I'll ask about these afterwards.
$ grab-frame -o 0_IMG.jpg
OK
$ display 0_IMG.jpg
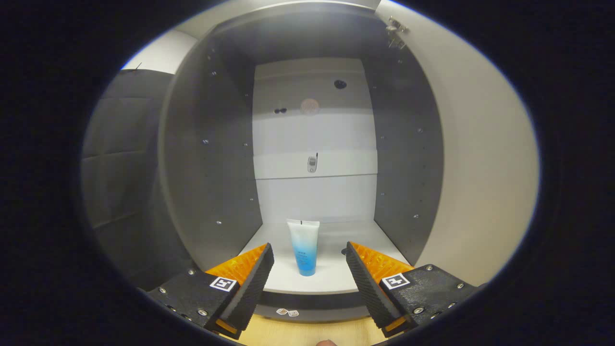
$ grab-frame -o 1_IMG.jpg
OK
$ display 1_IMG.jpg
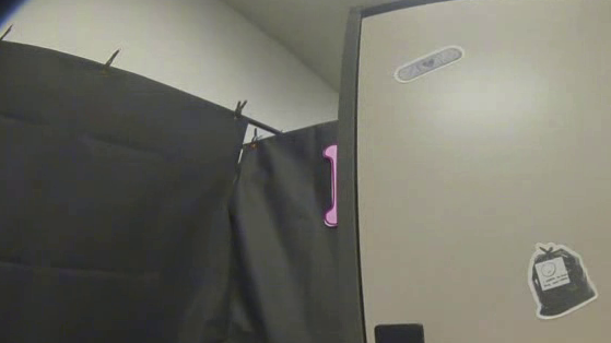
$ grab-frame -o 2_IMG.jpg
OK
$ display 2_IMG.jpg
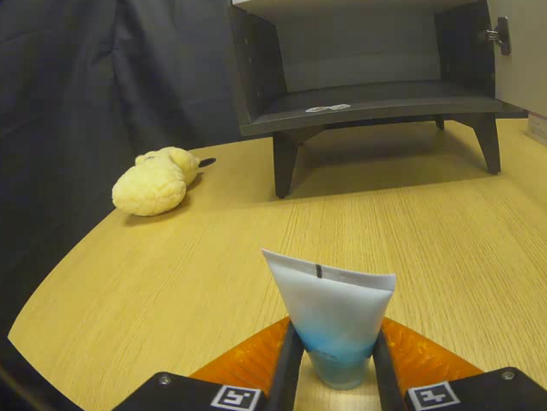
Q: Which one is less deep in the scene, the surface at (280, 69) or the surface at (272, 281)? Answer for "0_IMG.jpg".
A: surface at (272, 281)
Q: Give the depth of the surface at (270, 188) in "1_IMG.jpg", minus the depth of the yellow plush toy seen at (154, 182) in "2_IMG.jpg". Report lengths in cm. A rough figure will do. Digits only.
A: 97
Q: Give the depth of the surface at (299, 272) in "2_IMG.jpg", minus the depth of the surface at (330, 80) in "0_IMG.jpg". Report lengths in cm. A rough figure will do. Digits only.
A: -28
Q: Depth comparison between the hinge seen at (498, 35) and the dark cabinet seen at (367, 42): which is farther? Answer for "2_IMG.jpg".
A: dark cabinet
